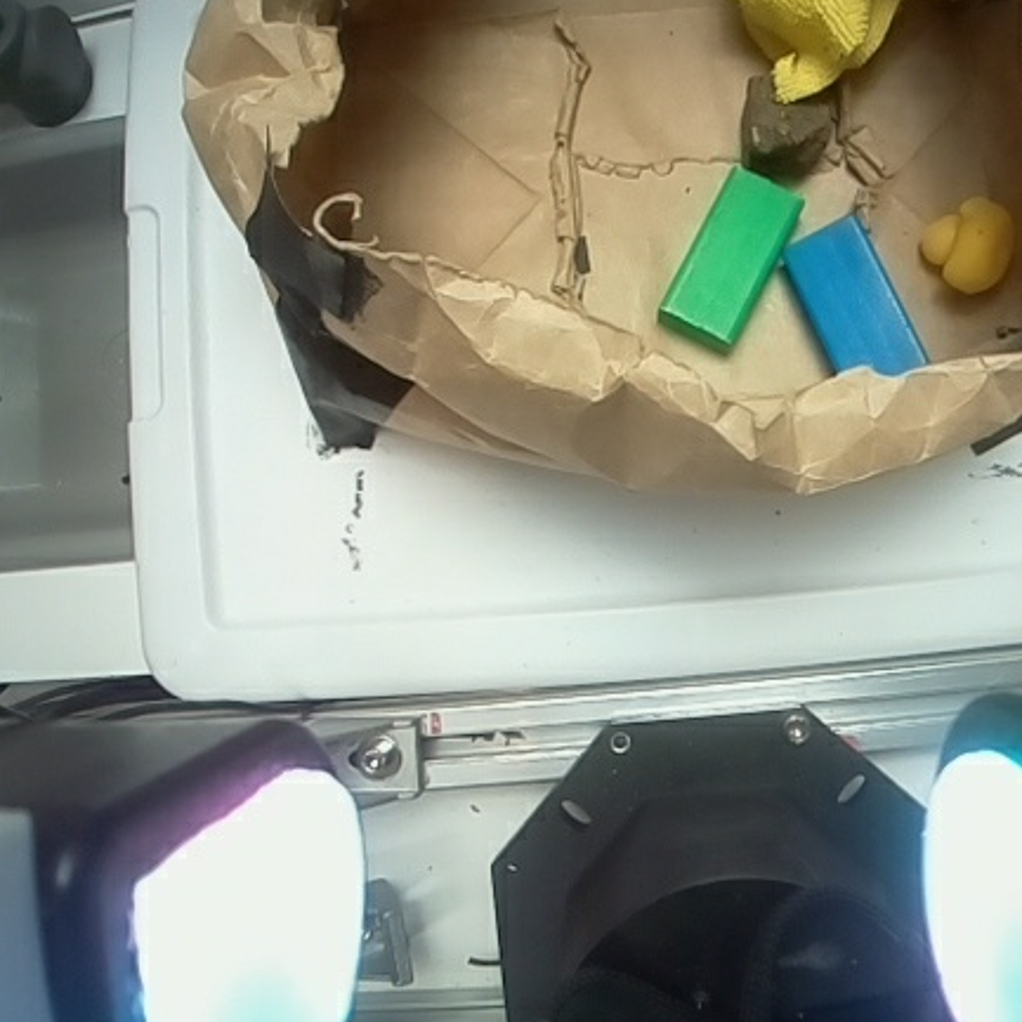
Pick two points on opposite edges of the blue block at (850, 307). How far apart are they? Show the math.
Real size ≈ 3.0 cm
Endpoints: (812, 326), (891, 287)
Size in pixels = √((891 − 812)² + (326 − 287)²) = 88 px
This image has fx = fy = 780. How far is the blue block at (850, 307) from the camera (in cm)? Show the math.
Distance = focal length × real size ÷ size in pixels = 780 × 3.0 ÷ 88 = 26.6 cm
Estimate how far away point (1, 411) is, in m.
0.299
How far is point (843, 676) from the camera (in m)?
0.281
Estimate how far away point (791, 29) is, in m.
0.257
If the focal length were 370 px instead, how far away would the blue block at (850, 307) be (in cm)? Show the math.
Distance = focal length × real size ÷ size in pixels = 370 × 3.0 ÷ 88 = 12.6 cm
